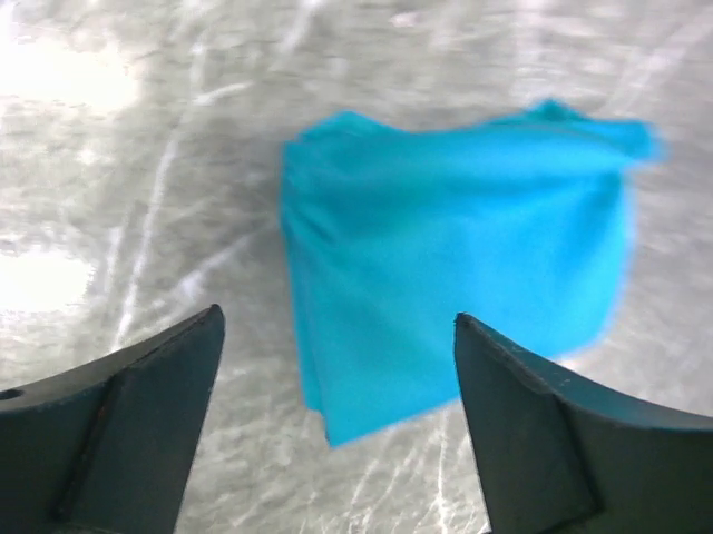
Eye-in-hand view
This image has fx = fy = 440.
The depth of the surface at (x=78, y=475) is 74 mm.
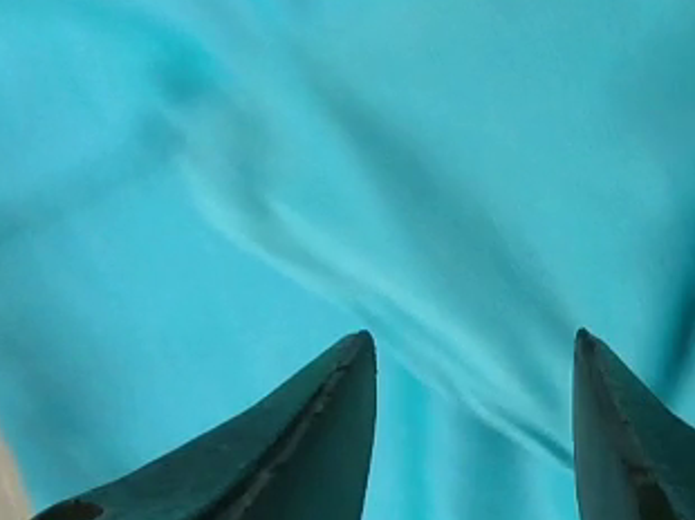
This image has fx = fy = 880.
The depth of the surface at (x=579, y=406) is 131 mm.
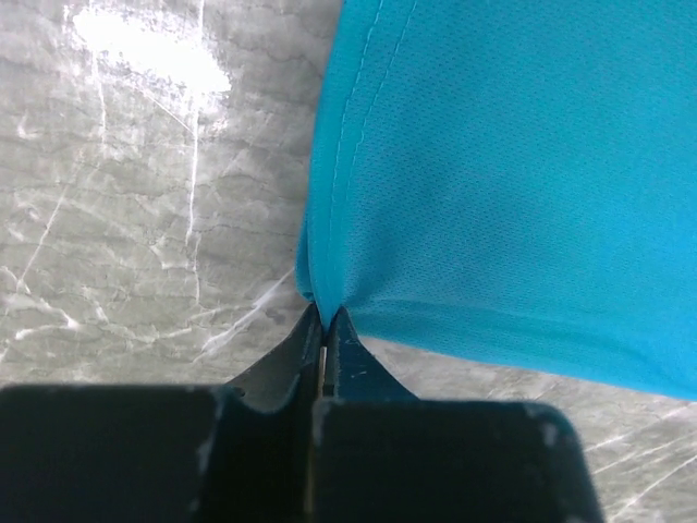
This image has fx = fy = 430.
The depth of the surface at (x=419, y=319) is 152 mm.
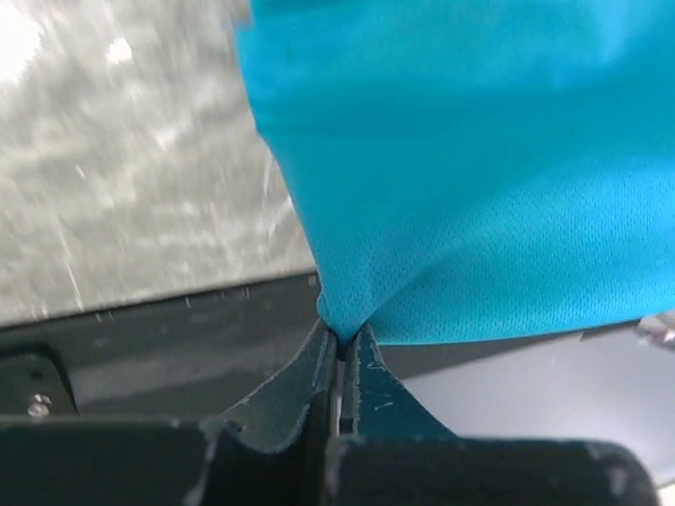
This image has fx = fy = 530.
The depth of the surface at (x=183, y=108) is 244 mm.
